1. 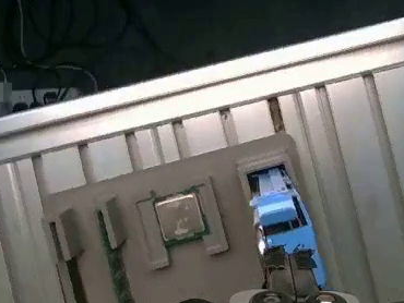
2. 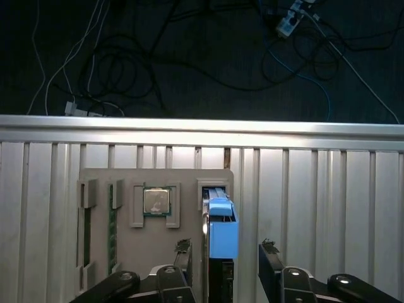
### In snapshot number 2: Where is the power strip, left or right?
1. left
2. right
2.

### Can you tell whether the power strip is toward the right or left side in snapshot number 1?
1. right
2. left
2.

